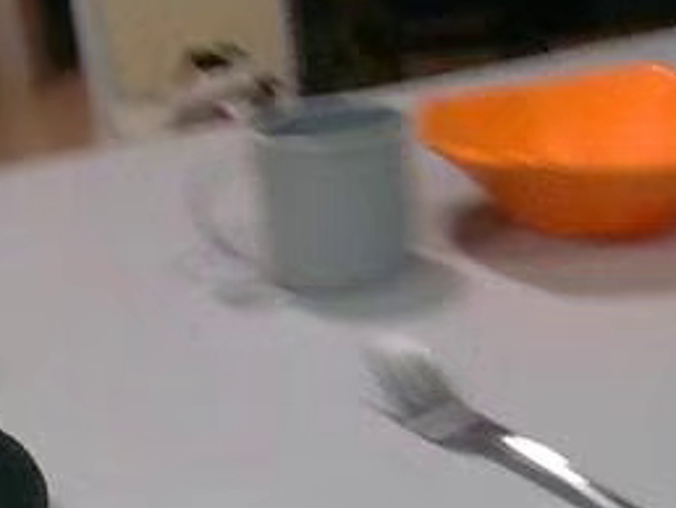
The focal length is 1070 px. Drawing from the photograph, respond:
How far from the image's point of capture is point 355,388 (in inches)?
16.18

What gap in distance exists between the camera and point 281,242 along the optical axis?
1.587 ft

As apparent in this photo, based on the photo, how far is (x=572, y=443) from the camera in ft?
1.191

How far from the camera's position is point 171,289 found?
51.7 centimetres

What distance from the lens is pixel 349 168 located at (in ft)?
1.546

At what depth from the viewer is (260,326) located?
0.469 m

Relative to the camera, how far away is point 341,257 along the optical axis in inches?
19.06

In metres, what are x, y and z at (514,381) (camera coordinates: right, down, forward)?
(0.067, 0.049, 0.406)

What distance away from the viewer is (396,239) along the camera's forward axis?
1.639 feet

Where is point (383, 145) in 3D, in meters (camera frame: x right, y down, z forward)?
(0.019, -0.047, 0.479)

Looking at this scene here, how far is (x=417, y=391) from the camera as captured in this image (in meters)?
0.404

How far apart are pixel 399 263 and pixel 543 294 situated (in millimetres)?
69

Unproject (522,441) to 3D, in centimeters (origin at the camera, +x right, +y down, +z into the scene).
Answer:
(6.3, 6.5, 36.5)
